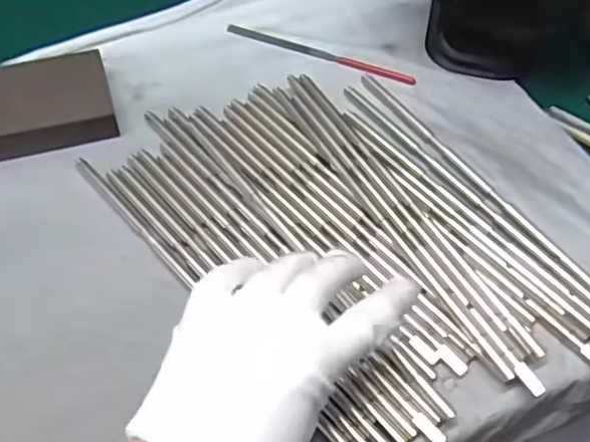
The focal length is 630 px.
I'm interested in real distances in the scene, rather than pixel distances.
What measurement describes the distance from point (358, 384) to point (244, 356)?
9.5cm

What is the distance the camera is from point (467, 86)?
1.584ft

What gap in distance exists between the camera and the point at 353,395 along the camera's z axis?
347 millimetres

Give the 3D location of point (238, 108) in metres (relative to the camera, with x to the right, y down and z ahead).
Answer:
(-0.042, -0.083, 0.466)

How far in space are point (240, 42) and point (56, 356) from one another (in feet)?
0.921

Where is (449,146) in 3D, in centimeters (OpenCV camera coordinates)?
(11.0, -5.3, 45.0)

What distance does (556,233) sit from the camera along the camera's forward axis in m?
0.412

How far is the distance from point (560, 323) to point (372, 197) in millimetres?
137

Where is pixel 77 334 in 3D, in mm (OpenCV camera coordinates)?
(-126, 66, 367)

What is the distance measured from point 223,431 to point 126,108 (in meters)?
0.285

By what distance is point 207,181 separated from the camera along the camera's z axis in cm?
42.7

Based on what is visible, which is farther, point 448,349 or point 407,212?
point 407,212

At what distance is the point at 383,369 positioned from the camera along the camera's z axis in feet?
1.166

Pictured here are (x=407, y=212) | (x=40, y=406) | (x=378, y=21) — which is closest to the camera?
(x=40, y=406)

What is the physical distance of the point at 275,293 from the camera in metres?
0.306

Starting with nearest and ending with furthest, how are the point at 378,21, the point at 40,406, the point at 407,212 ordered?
the point at 40,406 → the point at 407,212 → the point at 378,21

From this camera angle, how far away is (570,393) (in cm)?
36.8

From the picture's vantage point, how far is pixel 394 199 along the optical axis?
1.351 feet

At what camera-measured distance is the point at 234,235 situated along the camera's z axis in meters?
0.404

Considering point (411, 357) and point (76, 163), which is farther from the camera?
point (76, 163)

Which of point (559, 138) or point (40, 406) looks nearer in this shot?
point (40, 406)

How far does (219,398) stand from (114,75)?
29.7 cm

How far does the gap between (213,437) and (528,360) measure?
0.631 feet
